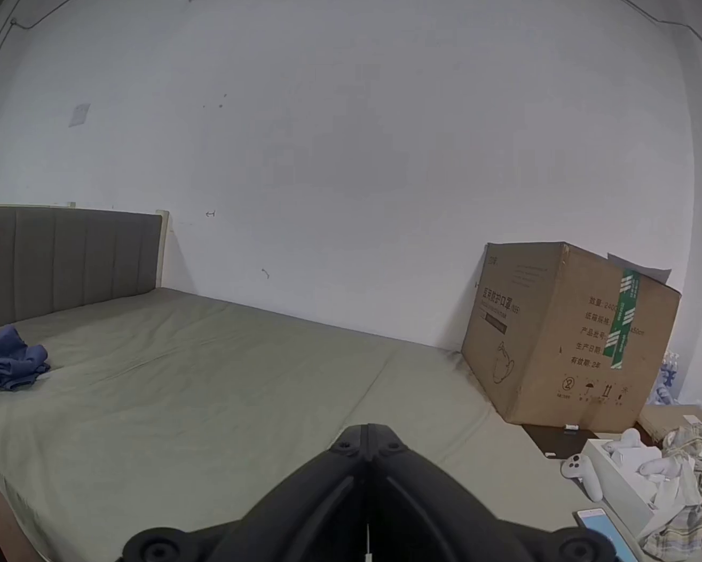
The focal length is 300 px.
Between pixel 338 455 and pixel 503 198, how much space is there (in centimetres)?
137.8

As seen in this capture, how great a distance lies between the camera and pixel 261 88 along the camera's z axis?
49.81 inches

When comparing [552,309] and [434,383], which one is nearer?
[552,309]

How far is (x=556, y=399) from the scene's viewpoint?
0.66m

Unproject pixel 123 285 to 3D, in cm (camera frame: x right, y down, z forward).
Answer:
(-100.6, 0.1, 110.2)

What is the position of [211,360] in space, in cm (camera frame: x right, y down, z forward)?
(-37.7, 20.7, 73.9)

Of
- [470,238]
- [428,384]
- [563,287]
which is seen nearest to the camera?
[563,287]

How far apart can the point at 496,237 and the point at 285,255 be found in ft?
3.09

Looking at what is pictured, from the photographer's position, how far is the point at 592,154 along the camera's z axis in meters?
1.11

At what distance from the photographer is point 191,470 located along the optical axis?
358mm

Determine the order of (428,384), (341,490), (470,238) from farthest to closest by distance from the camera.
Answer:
1. (470,238)
2. (428,384)
3. (341,490)

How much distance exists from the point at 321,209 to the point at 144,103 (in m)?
1.31

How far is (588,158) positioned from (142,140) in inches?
92.37

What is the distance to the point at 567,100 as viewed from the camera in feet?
3.60

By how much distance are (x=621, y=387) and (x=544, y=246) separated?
50.2 centimetres

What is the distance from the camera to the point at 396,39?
1.18 m

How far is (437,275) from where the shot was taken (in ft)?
4.19

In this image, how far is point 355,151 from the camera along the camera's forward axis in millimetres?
1257

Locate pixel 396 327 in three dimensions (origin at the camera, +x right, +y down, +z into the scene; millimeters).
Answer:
(203, 206, 1317)

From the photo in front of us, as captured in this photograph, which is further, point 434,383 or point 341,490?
point 434,383

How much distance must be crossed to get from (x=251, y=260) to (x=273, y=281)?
14.5cm

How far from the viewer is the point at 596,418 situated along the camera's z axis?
0.64 meters

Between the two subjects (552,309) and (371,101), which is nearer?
(552,309)
